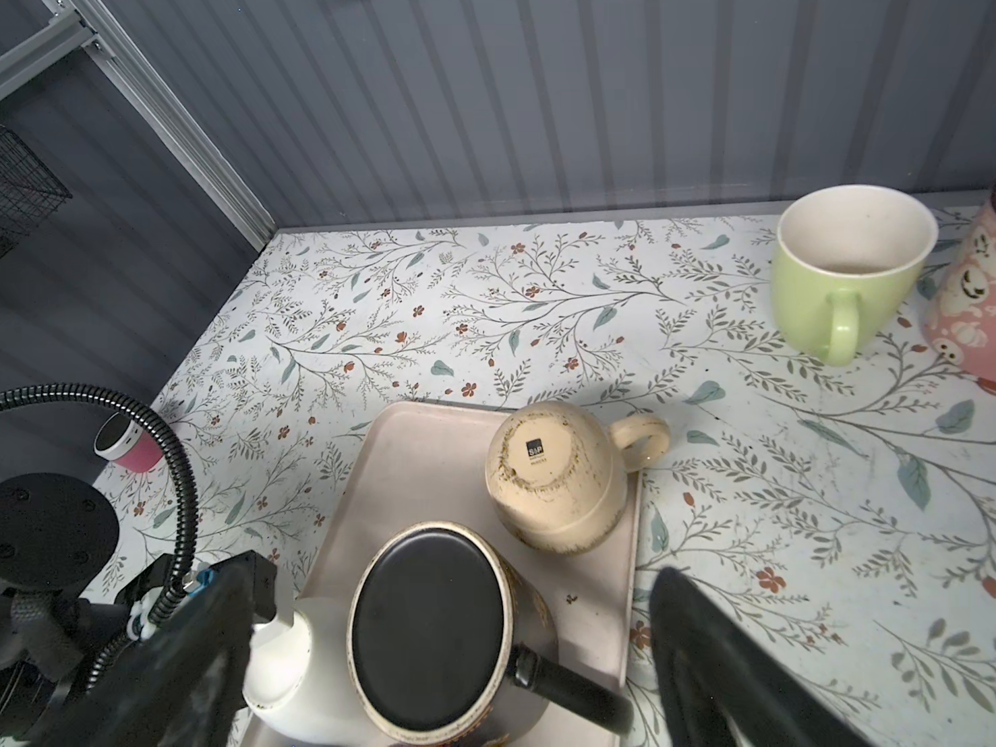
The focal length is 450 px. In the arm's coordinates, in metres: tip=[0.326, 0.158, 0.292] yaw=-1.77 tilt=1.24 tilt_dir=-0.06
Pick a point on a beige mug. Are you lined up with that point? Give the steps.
Beige mug: at (557, 467)
Spot straight below the gripper: (595, 708)
Gap right in the picture ≈ 0.000 m
Gap up in the picture ≈ 0.114 m
Picture right, in the arm's axes = (cos(yaw), sin(yaw)) = (cos(-1.77), sin(-1.77)) = (-0.198, -0.980)
Picture up, in the arm's axes = (-sin(yaw), cos(yaw)) = (0.980, -0.198)
Move = gap right * picture right + gap up * picture up = 0.000 * (-0.198, -0.980) + 0.114 * (0.980, -0.198) = (0.112, -0.023) m
Target = tip + move = (0.326, 0.158) + (0.112, -0.023) = (0.438, 0.135) m
Length of the move = sqrt(0.112^2 + (-0.023)^2) = 0.114 m
Lined up (within 0.02 m)? 0.114 >= 0.02, so no
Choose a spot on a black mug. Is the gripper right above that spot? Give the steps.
Black mug: at (458, 675)
Spot straight below the gripper: (595, 708)
Gap right in the picture ≈ -0.060 m
Gap up in the picture ≈ 0.011 m
Picture right, in the arm's axes = (cos(yaw), sin(yaw)) = (cos(-1.77), sin(-1.77)) = (-0.198, -0.980)
Picture up, in the arm's axes = (-sin(yaw), cos(yaw)) = (0.980, -0.198)
Move = gap right * picture right + gap up * picture up = -0.060 * (-0.198, -0.980) + 0.011 * (0.980, -0.198) = (0.023, 0.057) m
Target = tip + move = (0.326, 0.158) + (0.023, 0.057) = (0.349, 0.215) m
Length of the move = sqrt(0.023^2 + 0.057^2) = 0.061 m
Lined up (within 0.02 m)? 0.061 >= 0.02, so no
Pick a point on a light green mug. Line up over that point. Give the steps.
Light green mug: at (854, 234)
Spot straight below the gripper: (595, 708)
Gap right in the picture ≈ 0.240 m
Gap up in the picture ≈ 0.257 m
Picture right, in the arm's axes = (cos(yaw), sin(yaw)) = (cos(-1.77), sin(-1.77)) = (-0.198, -0.980)
Picture up, in the arm's axes = (-sin(yaw), cos(yaw)) = (0.980, -0.198)
Move = gap right * picture right + gap up * picture up = 0.240 * (-0.198, -0.980) + 0.257 * (0.980, -0.198) = (0.204, -0.286) m
Target = tip + move = (0.326, 0.158) + (0.204, -0.286) = (0.530, -0.128) m
Length of the move = sqrt(0.204^2 + (-0.286)^2) = 0.351 m
Lined up to begin with (within 0.02 m)? 0.351 >= 0.02, so no
